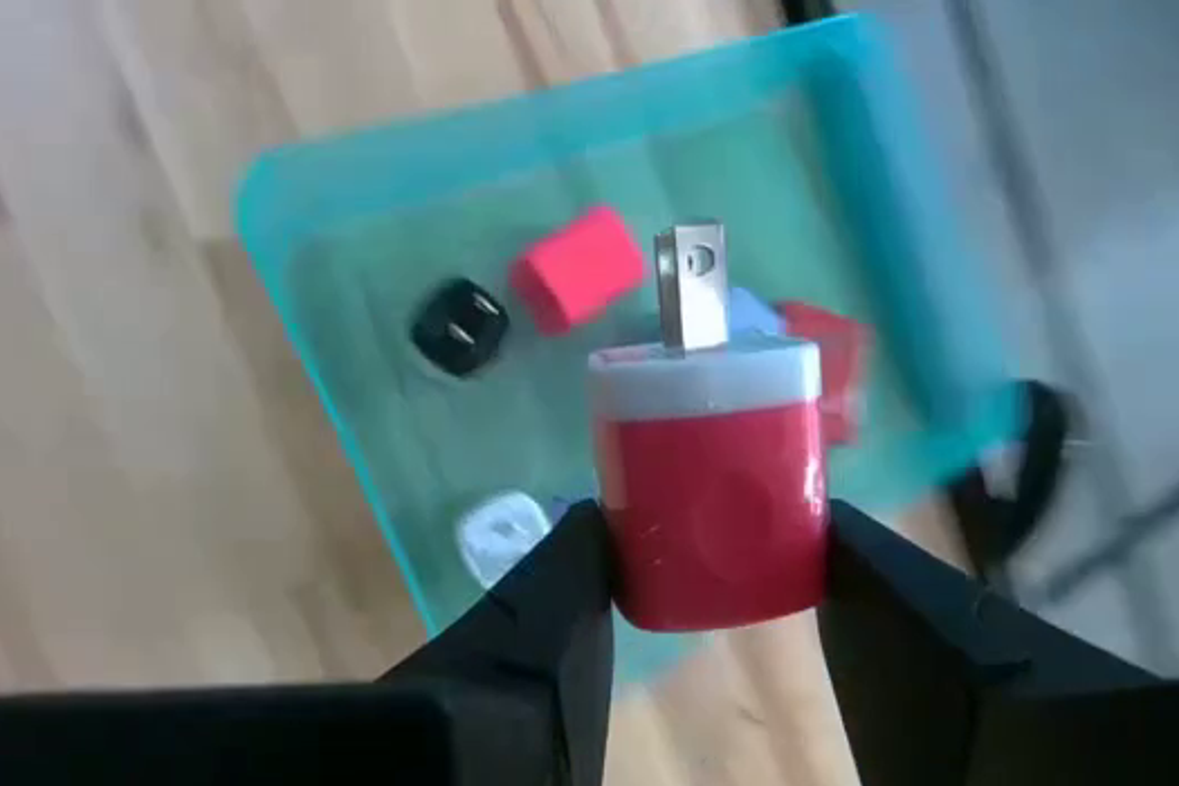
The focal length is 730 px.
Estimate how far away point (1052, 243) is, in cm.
111.5
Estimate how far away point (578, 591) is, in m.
0.076
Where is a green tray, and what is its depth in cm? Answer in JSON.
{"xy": [308, 248], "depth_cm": 25.5}
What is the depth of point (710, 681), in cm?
31.4
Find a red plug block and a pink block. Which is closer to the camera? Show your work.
Red plug block: pixel (708, 486), depth ≈ 8.8 cm
Pink block: pixel (576, 266), depth ≈ 26.0 cm
Depths: 8.8 < 26.0
Closer to the camera: red plug block
